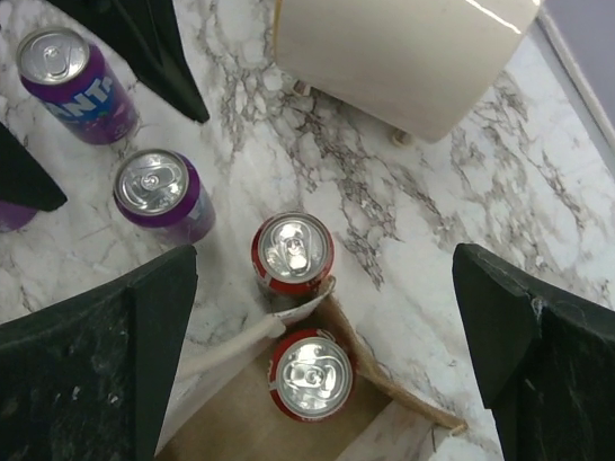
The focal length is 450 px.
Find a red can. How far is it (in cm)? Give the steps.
Position in the image: (312, 374)
Endpoints: (274, 402), (344, 350)
Size in pixels = √((344 - 274)² + (402 - 350)²) = 87 px
Actual size ≈ 6.0 cm
Distance from the camera = focal length × actual size / size in pixels = 450 × 6.0 / 87 = 31.0 cm
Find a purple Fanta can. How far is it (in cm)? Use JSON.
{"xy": [1, 216], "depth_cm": 37.8}
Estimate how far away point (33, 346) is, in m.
0.069
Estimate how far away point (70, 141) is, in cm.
44.6
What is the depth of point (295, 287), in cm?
33.5
